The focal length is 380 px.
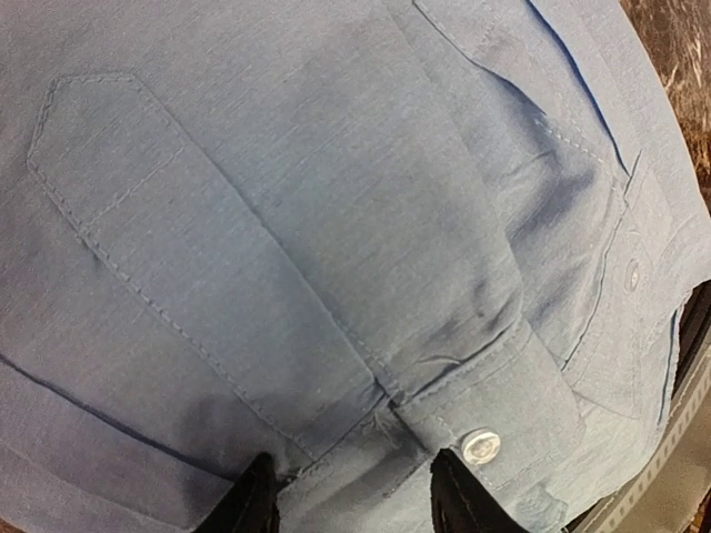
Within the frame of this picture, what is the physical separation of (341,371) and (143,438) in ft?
0.16

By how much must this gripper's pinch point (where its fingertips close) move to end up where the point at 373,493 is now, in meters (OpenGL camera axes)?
(0.006, -0.011, -0.005)

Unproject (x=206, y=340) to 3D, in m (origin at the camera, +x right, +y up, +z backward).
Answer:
(-0.029, -0.015, -0.074)

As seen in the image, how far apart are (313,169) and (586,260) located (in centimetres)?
9.4

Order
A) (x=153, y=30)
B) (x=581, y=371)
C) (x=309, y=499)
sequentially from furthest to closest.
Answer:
(x=581, y=371) > (x=309, y=499) > (x=153, y=30)

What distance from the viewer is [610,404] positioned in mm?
135

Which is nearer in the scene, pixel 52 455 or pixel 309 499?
pixel 52 455

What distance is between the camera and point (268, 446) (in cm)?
8.7

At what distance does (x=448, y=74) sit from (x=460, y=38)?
0.01 metres

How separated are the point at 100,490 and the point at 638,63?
24.5 centimetres

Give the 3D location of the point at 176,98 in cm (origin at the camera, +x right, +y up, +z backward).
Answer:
(-3.5, 3.5, -6.8)

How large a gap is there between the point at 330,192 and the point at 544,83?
81mm

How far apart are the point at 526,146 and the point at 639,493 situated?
266 millimetres

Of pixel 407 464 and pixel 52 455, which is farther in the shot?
pixel 407 464

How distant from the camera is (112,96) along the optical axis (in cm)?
6.2

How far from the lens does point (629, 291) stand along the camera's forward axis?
130 mm

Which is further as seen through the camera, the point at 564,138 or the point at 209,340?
the point at 564,138

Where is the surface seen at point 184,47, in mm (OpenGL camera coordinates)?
(-34, 46, -65)

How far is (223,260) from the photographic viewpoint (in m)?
0.08

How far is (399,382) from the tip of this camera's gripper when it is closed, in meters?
0.03

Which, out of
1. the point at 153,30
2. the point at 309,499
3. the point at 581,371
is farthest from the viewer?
the point at 581,371

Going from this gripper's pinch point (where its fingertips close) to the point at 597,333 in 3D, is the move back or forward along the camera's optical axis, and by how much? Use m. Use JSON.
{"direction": "forward", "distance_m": 0.028}

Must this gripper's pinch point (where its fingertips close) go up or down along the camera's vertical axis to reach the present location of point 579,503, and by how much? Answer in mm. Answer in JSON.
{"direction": "down", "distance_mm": 67}

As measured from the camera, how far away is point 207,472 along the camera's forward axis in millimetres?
76

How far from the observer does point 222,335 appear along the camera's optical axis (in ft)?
0.25

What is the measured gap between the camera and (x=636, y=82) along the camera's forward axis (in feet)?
0.39

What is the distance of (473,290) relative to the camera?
0.315 ft
